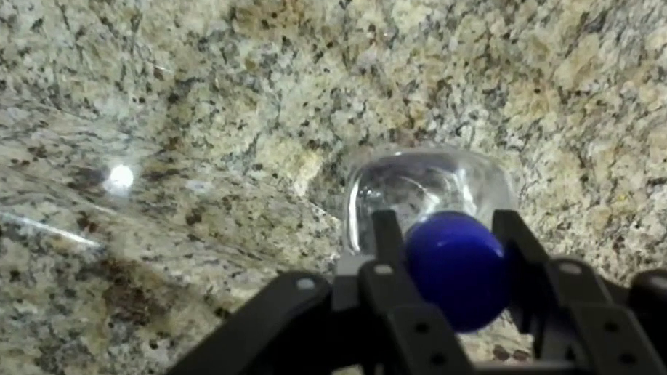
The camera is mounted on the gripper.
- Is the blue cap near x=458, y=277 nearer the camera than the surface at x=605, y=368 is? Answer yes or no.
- No
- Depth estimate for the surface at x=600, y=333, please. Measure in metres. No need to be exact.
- Approx. 0.09 metres
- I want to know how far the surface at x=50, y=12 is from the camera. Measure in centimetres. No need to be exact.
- Approx. 30 centimetres
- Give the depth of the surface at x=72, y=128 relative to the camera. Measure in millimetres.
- Approx. 305 millimetres
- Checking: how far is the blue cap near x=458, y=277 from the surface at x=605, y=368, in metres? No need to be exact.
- Approx. 0.06 metres
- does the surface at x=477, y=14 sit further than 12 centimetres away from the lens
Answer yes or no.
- Yes
